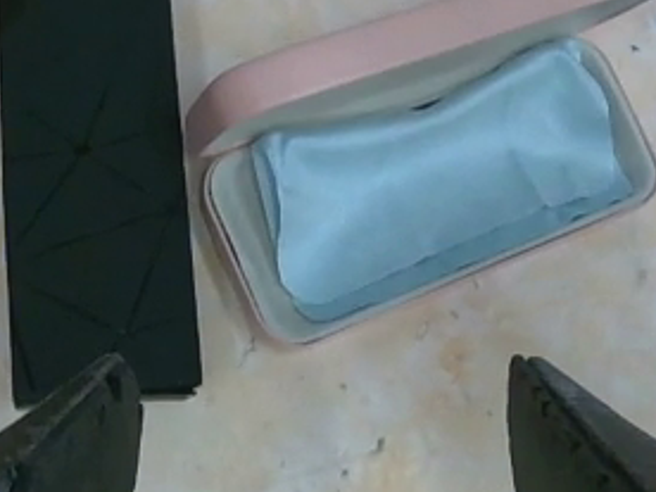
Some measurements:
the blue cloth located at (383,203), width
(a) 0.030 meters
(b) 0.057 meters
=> b
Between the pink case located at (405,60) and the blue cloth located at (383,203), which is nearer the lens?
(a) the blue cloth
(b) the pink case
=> b
